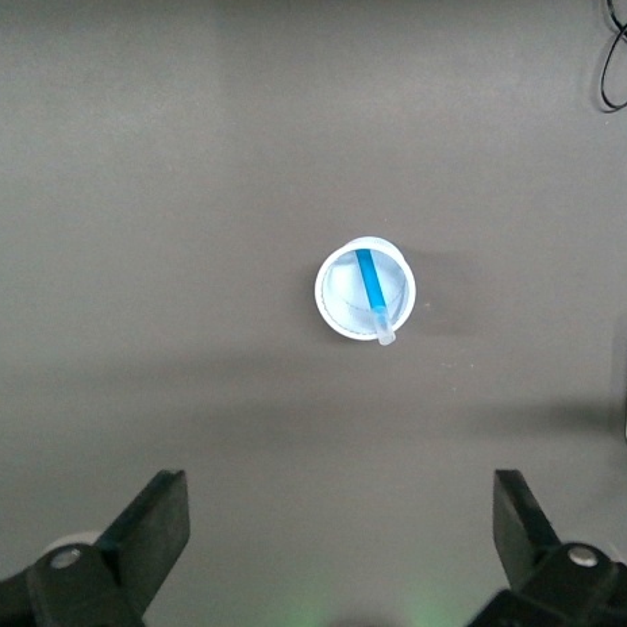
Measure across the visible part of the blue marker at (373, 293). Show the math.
Actual size ~ 9.6 cm
Edges: (360, 249), (388, 343)
Size in pixels = sqrt((388 - 360)**2 + (343 - 249)**2) = 98 px
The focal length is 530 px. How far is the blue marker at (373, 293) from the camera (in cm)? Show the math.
Distance = focal length * actual size / size in pixels = 530 * 9.6 / 98 = 51.9 cm
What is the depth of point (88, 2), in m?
0.515
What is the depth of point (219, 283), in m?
0.576
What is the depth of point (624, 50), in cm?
51.3
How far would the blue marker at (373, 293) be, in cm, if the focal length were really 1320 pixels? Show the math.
Distance = focal length * actual size / size in pixels = 1320 * 9.6 / 98 = 129.3 cm
